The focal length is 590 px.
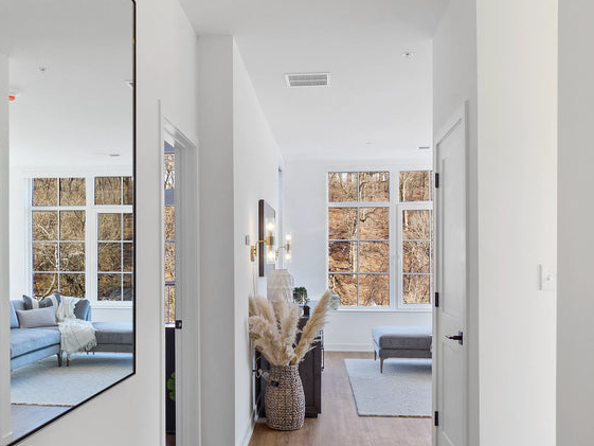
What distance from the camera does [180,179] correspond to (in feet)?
11.9

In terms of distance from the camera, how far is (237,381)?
3758 millimetres

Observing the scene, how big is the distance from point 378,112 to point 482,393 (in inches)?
149

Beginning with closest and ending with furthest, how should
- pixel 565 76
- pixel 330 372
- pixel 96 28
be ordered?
1. pixel 565 76
2. pixel 96 28
3. pixel 330 372

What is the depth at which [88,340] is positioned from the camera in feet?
6.09

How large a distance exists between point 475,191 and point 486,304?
528 millimetres

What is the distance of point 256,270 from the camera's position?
5336 millimetres

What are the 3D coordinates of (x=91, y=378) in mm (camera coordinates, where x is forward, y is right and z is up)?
(1868, -683, -517)

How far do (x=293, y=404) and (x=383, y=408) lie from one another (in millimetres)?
1140

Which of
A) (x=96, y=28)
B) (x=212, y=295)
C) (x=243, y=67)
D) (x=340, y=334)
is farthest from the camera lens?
(x=340, y=334)

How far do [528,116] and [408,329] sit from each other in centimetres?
486

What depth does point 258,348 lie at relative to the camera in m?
4.51

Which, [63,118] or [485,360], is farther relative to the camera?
[485,360]

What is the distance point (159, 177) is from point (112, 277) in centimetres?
87

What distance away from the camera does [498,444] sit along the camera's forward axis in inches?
108

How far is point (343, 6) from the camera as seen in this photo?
3.52 metres

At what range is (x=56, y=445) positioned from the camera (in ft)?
5.31

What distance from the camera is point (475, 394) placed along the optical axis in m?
2.79

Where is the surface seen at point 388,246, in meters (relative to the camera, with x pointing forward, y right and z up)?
(8.96, 1.32, -0.37)

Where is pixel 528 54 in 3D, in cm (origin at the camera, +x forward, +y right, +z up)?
(287, 103, 75)

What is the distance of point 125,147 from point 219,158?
59.3 inches

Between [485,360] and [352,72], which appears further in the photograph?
[352,72]

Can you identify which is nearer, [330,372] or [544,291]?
[544,291]
